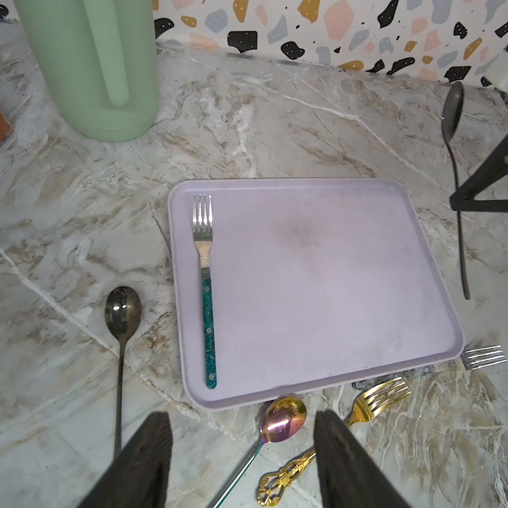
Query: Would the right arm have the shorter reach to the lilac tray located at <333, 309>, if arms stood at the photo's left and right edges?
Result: Yes
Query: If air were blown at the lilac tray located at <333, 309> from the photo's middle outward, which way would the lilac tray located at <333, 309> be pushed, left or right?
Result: Right
